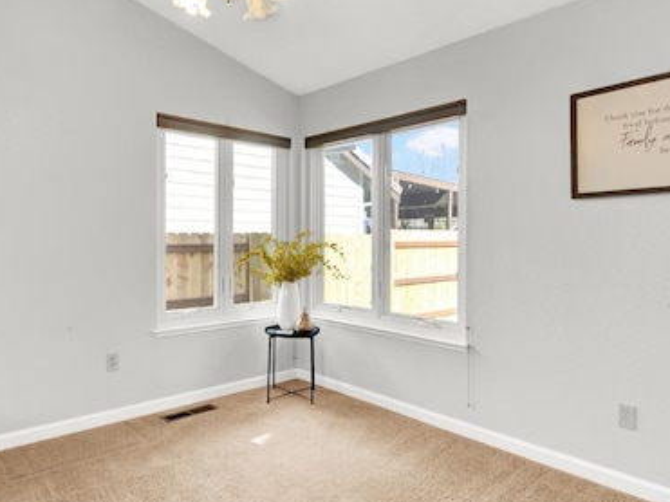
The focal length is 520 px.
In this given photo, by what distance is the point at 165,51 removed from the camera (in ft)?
11.3

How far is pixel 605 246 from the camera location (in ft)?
8.77

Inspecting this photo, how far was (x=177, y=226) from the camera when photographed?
361 cm

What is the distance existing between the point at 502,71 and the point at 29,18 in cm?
276

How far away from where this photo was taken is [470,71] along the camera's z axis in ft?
10.4

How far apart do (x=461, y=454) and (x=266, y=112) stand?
109 inches

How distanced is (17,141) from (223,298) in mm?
1766

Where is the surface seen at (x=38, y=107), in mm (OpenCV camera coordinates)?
(-1759, -851, 2915)

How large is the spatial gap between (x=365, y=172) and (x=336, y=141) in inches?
13.4

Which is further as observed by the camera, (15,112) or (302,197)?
(302,197)

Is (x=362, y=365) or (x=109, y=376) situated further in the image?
(x=362, y=365)

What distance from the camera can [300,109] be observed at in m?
4.30

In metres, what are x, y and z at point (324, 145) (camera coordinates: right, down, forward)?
(-0.10, -0.85, 4.15)

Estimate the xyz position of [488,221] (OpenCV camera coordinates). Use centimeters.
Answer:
(88, -18, 311)

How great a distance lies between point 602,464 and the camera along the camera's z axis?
2.70 meters

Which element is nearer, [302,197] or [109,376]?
[109,376]

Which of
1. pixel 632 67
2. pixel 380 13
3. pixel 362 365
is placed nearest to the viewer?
pixel 632 67

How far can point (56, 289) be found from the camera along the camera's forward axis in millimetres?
3016

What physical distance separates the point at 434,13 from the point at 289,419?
2660 mm

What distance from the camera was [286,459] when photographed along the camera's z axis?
2853mm

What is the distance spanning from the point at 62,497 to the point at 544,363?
252 centimetres

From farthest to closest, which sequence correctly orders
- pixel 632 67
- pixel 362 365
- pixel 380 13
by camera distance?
pixel 362 365, pixel 380 13, pixel 632 67

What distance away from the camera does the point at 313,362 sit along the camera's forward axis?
3.90 meters
